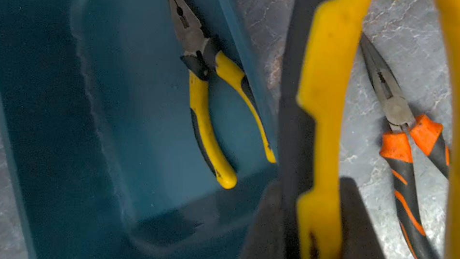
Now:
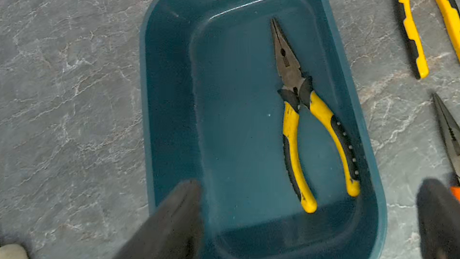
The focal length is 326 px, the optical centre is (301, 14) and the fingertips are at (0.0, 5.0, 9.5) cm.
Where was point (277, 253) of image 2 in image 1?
[201, 234]
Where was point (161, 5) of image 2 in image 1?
out of view
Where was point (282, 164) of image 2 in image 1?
[193, 140]
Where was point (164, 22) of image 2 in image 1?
out of view
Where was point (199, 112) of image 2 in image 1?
[94, 96]
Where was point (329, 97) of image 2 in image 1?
[237, 56]
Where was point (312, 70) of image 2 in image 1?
[217, 27]
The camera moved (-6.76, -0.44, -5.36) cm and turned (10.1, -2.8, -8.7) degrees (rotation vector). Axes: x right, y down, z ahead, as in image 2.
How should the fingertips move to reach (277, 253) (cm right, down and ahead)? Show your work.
Match in image 1: (201, 234)
Lens distortion: small
Without the rotation = (201, 234) rotated by (-10.1, 2.8, 8.7) degrees = (164, 304)
Parallax in x = 164 - 277 = -113 px
Pixels from centre = 164 - 301 = -137 px
Depth = (focal length * move right - pixels from centre * move ahead) / parallax = (326 * (-6.76) - (-137) * (-5.36)) / (-113) = (-2203.76 - 734.32) / (-113) = -2938.08 / (-113) = 26.0 cm
Right of the camera ≈ -1.9 cm
Down from the camera ≈ 18.0 cm
Offset = (right, down, depth) - fingertips = (-1.9, 18.0, 26.0) - (0.0, 5.0, 9.5) = (-1.9, 13.0, 16.5) cm
Would the fingertips close on that exact spot? no
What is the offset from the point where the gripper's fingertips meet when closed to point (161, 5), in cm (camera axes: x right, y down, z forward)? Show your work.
Match in image 1: out of view, so can't triangulate
Estimated depth ≈ 29.5 cm
Right of the camera = (x - centre x) * depth / focal length = (161 - 301) * 29.5 / 326 = -12.7 cm
Down from the camera = (y - centre y) * depth / focal length = (5 - 14) * 29.5 / 326 = -0.8 cm
Offset = (right, down, depth) - fingertips = (-12.7, -0.8, 29.5) - (0.0, 5.0, 9.5) = (-12.7, -5.8, 20.0) cm
Would the fingertips close on that exact spot? no
